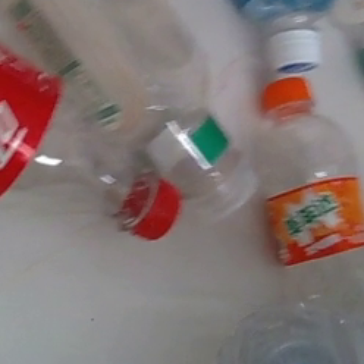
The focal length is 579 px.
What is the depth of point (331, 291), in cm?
32.7
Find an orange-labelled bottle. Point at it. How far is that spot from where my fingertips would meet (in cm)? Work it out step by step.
Where the fingertips would meet: pixel (180, 332), depth ≈ 9.4 cm
Orange-labelled bottle: pixel (317, 206), depth ≈ 32.9 cm
Ahead = object depth − fingertip depth = 32.9 − 9.4 = 23.5 cm
Right of the fingertips ≈ 8.2 cm
Down from the fingertips ≈ 1.5 cm
Straight-line distance = √(ahead² + right² + down²) = √(23.5² + 8.2² + 1.5²) = 24.9 cm
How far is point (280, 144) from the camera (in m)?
0.357
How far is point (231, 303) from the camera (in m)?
0.334
